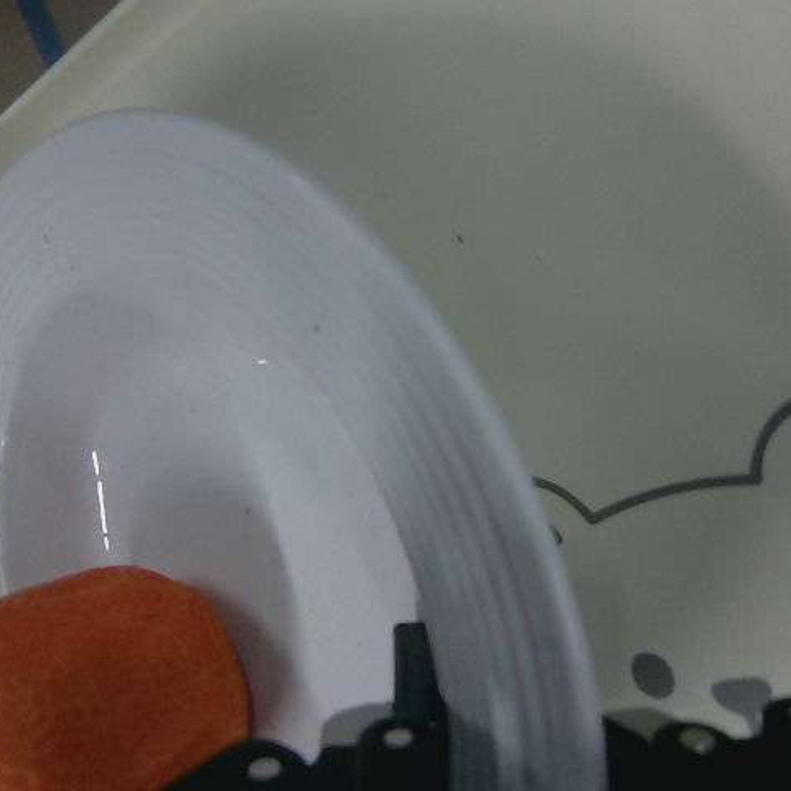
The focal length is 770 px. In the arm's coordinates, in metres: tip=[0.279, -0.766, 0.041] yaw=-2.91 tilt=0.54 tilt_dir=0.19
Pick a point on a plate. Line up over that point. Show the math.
Plate: pixel (198, 386)
Where the gripper would land: (503, 618)
Gap right in the image ≈ -0.059 m
Gap up in the image ≈ 0.058 m
Image right, in the arm's axes = (cos(yaw), sin(yaw)) = (cos(-2.91), sin(-2.91)) = (-0.973, -0.230)
Image up, in the arm's axes = (-sin(yaw), cos(yaw)) = (0.230, -0.973)
Move = gap right × image right + gap up × image up = -0.059 × (-0.973, -0.230) + 0.058 × (0.230, -0.973) = (0.071, -0.043) m
Goal = tip + move = (0.279, -0.766) + (0.071, -0.043) = (0.350, -0.809) m
Distance to move = √(0.071² + (-0.043)²) = 0.083 m
Lined up before the move (within 0.02 m)? 0.083 ≥ 0.02, so no
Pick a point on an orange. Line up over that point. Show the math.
Orange: pixel (96, 679)
Where the gripper would land: (503, 618)
Gap right in the image ≈ -0.065 m
Gap up in the image ≈ -0.002 m
Image right, in the arm's axes = (cos(yaw), sin(yaw)) = (cos(-2.91), sin(-2.91)) = (-0.973, -0.230)
Image up, in the arm's axes = (-sin(yaw), cos(yaw)) = (0.230, -0.973)
Move = gap right × image right + gap up × image up = -0.065 × (-0.973, -0.230) + (-0.002) × (0.230, -0.973) = (0.063, 0.017) m
Goal = tip + move = (0.279, -0.766) + (0.063, 0.017) = (0.342, -0.749) m
Distance to move = √(0.063² + 0.017²) = 0.065 m
Lined up before the move (within 0.02 m)? 0.065 ≥ 0.02, so no
